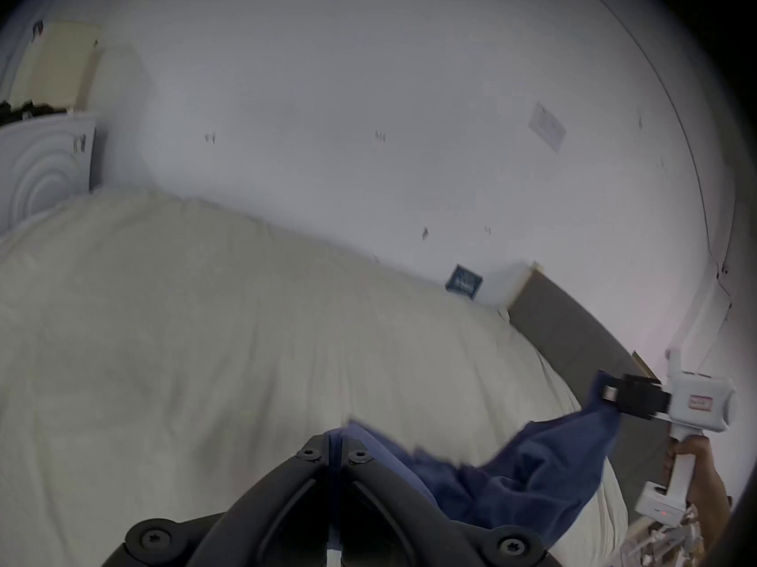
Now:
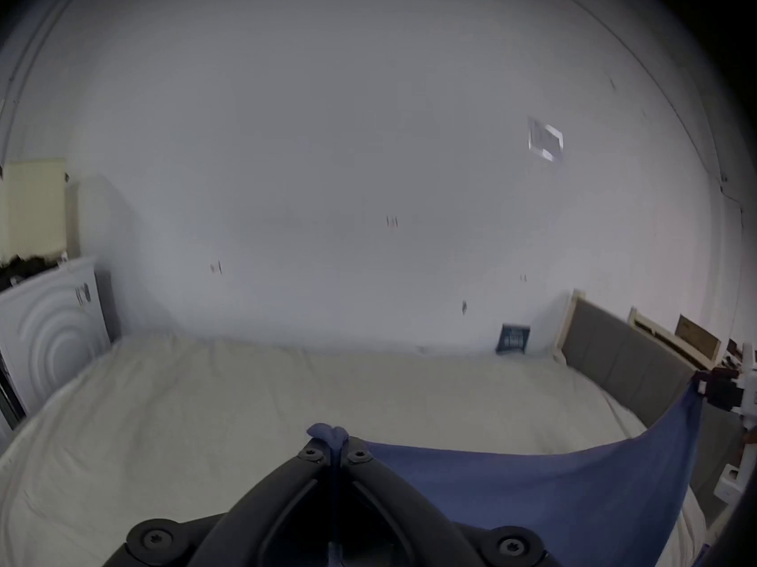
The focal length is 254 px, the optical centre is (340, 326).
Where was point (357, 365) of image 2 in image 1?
[312, 246]
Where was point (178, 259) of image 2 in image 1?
[177, 125]
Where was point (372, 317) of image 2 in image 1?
[338, 215]
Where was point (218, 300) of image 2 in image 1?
[202, 168]
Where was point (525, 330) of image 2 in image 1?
[478, 279]
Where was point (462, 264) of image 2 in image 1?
[434, 195]
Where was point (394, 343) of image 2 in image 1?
[352, 246]
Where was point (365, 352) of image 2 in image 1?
[323, 241]
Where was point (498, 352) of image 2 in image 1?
[448, 288]
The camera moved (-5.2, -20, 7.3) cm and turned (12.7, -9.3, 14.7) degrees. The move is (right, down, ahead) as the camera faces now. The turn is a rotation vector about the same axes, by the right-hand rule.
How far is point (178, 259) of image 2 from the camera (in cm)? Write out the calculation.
Match in image 1: (177, 125)
Lens distortion: too large to triangulate
Depth ~ 87.5 cm
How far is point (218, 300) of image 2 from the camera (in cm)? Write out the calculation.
Match in image 1: (202, 168)
Lens distortion: too large to triangulate
Depth ~ 94.1 cm
